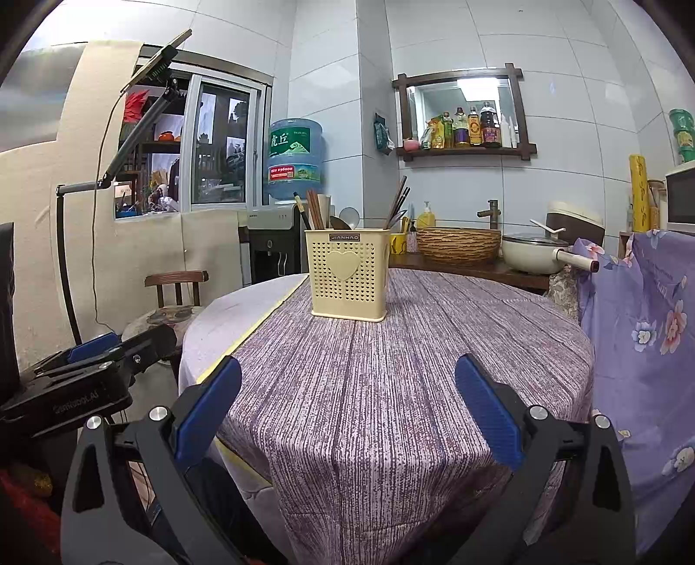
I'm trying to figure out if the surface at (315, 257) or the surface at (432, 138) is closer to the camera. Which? the surface at (315, 257)
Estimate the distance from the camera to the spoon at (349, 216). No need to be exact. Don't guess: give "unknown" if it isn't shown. 47 cm
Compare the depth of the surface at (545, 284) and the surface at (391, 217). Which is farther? the surface at (545, 284)
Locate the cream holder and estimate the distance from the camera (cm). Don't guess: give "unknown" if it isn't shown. (347, 274), 44 cm
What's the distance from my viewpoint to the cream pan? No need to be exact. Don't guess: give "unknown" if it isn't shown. 75 cm
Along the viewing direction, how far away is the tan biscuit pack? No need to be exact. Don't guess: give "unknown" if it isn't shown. unknown
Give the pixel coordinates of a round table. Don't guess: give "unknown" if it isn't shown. (390, 348)
